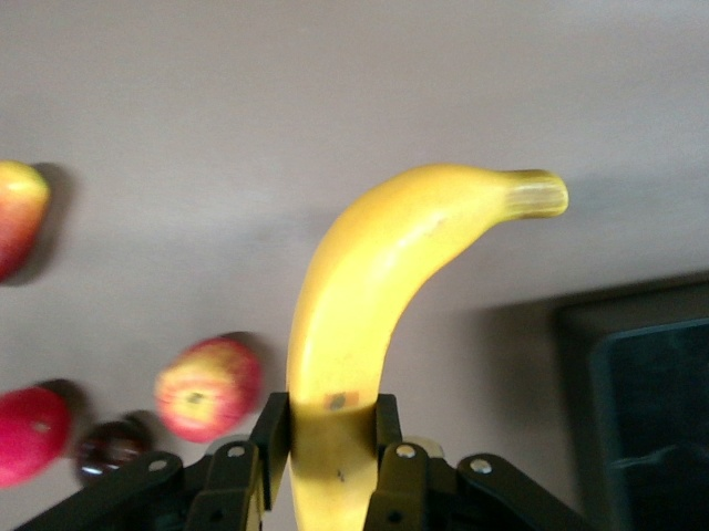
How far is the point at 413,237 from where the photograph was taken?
0.471 feet

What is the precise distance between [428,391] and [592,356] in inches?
5.09

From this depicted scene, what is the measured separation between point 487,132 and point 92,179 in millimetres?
322

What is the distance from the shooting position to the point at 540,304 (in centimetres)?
33.3

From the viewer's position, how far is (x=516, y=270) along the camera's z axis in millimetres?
331

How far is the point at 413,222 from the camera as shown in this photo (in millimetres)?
144

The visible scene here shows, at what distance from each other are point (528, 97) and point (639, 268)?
0.153m

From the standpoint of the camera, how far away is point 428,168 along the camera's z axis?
0.155m

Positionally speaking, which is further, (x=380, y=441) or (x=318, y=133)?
(x=318, y=133)

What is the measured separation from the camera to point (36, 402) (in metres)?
0.349

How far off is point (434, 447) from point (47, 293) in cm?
38.5

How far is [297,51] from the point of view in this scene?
1.071ft

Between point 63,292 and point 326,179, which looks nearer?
point 326,179

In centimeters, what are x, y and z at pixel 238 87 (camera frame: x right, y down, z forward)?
(-9.3, -14.3, 33.4)

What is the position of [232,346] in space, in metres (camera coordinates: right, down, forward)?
(-0.098, 0.059, 0.332)

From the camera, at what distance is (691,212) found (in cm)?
31.3

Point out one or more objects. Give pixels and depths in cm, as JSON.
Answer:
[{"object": "plain red fruit", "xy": [28, 434], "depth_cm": 33.4}, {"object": "streaked apple", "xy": [207, 387], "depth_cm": 30.2}, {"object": "yellow banana", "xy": [377, 277], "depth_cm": 14.2}, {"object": "oblong red-yellow mango", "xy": [17, 210], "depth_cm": 32.7}]

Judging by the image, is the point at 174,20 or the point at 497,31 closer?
the point at 497,31
